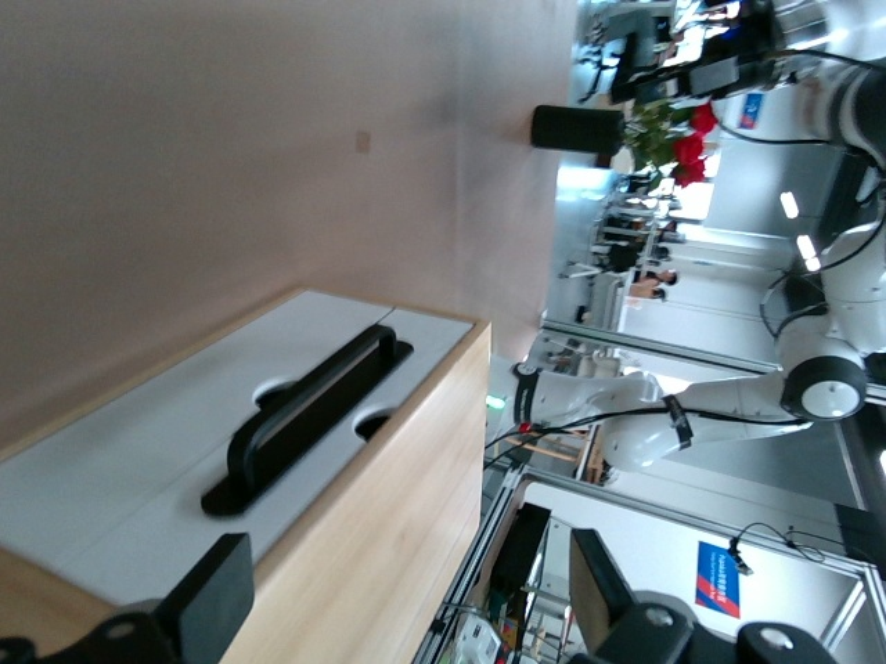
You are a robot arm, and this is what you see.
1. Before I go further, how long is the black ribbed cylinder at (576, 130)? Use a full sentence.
The span of the black ribbed cylinder at (576, 130) along its longest direction is 20.1 centimeters.
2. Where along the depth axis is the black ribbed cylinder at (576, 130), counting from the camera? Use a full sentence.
Relative to the camera, the black ribbed cylinder at (576, 130) sits at a depth of 117.3 centimeters.
